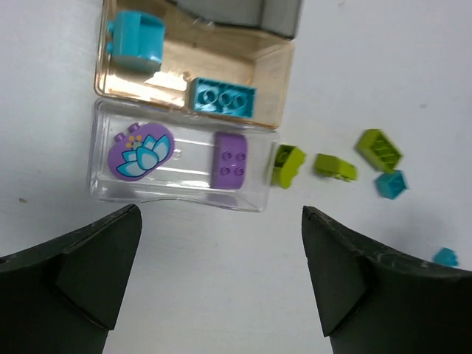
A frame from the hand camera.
[request] Scanning the photo from top to bottom, do you reach the purple lego at (230, 156) before the cyan lego at (136, 31)?
[reply] no
[request] If this picture were rotated 180 degrees, would the purple lego at (230, 156) end up to the left or right of the cyan lego at (136, 31)?
[reply] left
[request] Drag the cyan lego at (136, 31) horizontally toward the nearest side edge of the frame. Which of its sides is at the front, right or left?
[reply] left
